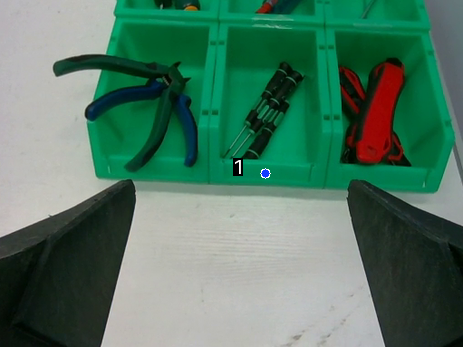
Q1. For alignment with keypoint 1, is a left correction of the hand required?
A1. No.

